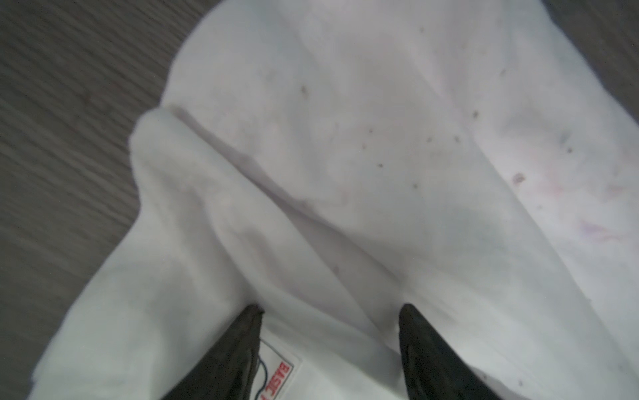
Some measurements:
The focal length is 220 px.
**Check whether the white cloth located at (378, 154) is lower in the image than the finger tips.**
no

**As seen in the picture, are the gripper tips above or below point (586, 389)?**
above

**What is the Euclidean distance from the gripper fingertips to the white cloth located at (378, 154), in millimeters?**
69 mm

